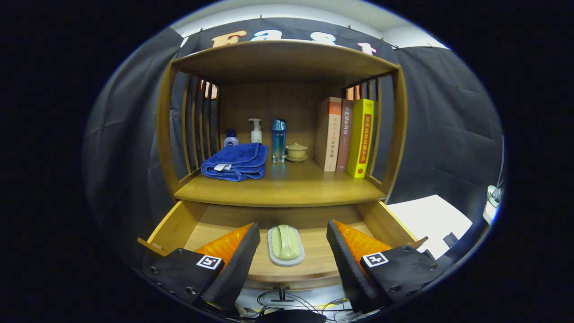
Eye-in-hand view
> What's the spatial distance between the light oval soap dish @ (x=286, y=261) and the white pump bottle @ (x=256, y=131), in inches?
19.9 inches.
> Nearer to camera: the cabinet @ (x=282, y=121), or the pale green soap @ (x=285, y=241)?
The pale green soap.
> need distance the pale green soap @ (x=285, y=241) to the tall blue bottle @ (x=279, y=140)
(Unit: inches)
15.7 inches.
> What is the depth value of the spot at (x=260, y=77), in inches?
17.1 inches.
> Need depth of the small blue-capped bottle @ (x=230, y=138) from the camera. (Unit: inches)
21.2 inches.
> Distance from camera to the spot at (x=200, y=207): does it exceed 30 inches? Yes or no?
No.
